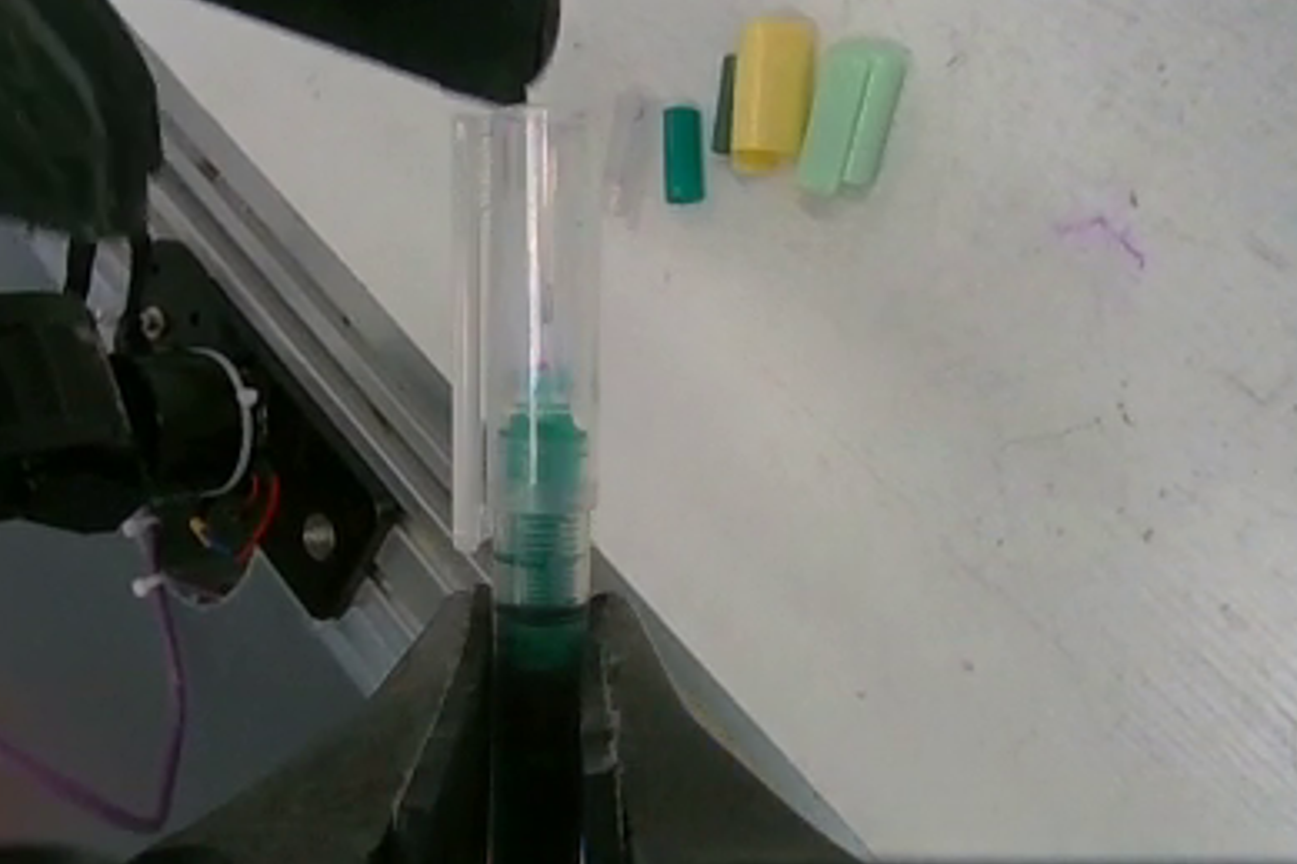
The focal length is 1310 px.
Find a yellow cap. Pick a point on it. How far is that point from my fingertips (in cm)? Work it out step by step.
Where the fingertips would meet: pixel (545, 622), depth ≈ 14.9 cm
Yellow cap: pixel (775, 65), depth ≈ 39.3 cm
Forward = object depth − fingertip depth = 39.3 − 14.9 = 24.4 cm
Right of the fingertips ≈ 5.9 cm
Down from the fingertips ≈ -14.1 cm
Total distance = √(forward² + right² + down²) = √(24.4² + 5.9² + (-14.1)²) = 28.8 cm
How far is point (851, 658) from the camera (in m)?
0.410
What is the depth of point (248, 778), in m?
0.615
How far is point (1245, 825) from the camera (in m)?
0.341
